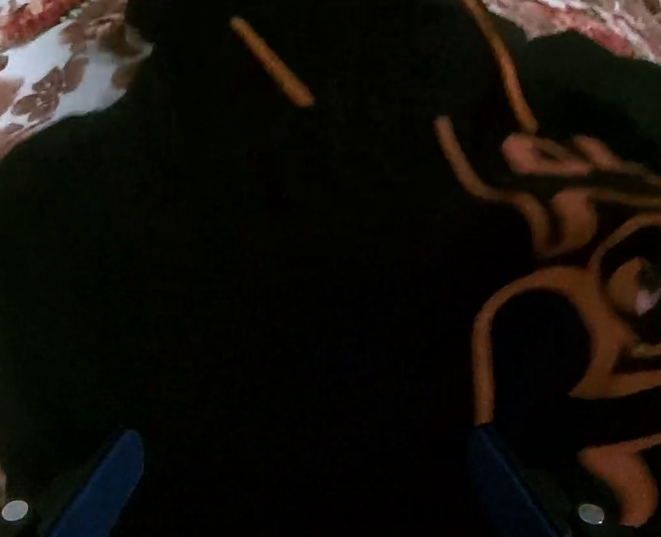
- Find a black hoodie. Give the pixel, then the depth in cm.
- (232, 281), 13.3 centimeters
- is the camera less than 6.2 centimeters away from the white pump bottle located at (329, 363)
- I can't spot any white pump bottle.
